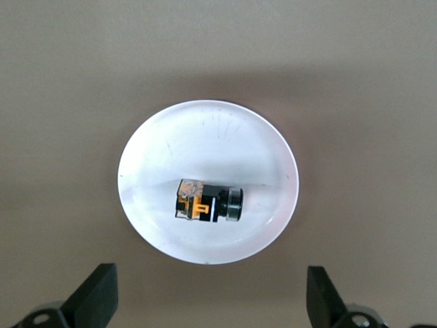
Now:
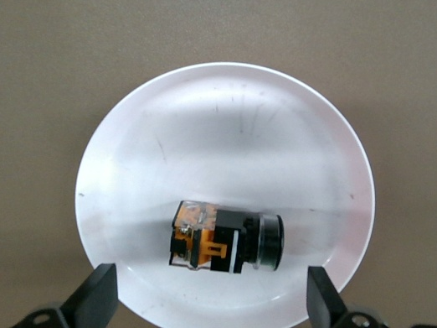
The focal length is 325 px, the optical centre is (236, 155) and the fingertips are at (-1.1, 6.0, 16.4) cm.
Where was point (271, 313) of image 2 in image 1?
[237, 247]
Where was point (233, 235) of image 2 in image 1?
[212, 200]
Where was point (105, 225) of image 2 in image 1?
[135, 193]
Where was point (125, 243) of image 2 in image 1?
[147, 204]
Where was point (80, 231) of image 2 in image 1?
[121, 197]
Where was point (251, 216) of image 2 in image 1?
[224, 188]
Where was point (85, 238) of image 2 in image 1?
[123, 201]
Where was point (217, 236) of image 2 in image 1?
[203, 201]
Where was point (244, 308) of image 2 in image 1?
[220, 243]
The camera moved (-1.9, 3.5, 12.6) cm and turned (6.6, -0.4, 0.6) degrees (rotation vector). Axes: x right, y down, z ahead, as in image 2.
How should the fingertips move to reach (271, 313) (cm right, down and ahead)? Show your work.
Same point in image 1: (237, 247)
Lens distortion: small
Corrected for the turn = (237, 247) rotated by (-6.6, 0.4, -0.6) degrees = (241, 289)
Parallax in x = 241 - 271 = -30 px
Pixels from centre = 241 - 236 = 5 px
Depth = (focal length * move right - pixels from centre * move ahead) / parallax = (325 * (-1.9) - 5 * 12.6) / (-30) = (-617.5 - 63) / (-30) = -680.5 / (-30) = 22.7 cm
Right of the camera = (x - centre x) * depth / focal length = (271 - 236) * 22.7 / 325 = 2.4 cm
Down from the camera = (y - centre y) * depth / focal length = (313 - 155) * 22.7 / 325 = 11.0 cm
From the fingertips = (right, down, depth) - fingertips = (2.4, 11.0, 22.7) - (-1.1, 6.0, 16.4) = (3.5, 5.0, 6.3) cm
Between the fingers? no
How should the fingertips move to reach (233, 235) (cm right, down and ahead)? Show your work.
Same point in image 1: (212, 200)
Lens distortion: small
Corrected for the turn = (212, 200) rotated by (-6.6, 0.4, -0.6) degrees = (214, 239)
Parallax in x = 214 - 233 = -19 px
Pixels from centre = 214 - 236 = -22 px
Depth = (focal length * move right - pixels from centre * move ahead) / parallax = (325 * (-1.9) - (-22) * 12.6) / (-19) = (-617.5 - (-277.2)) / (-19) = -340.3 / (-19) = 17.9 cm
Right of the camera = (x - centre x) * depth / focal length = (233 - 236) * 17.9 / 325 = -0.2 cm
Down from the camera = (y - centre y) * depth / focal length = (235 - 155) * 17.9 / 325 = 4.4 cm
From the fingertips = (right, down, depth) - fingertips = (-0.2, 4.4, 17.9) - (-1.1, 6.0, 16.4) = (0.9, -1.6, 1.5) cm
Between the fingers? no
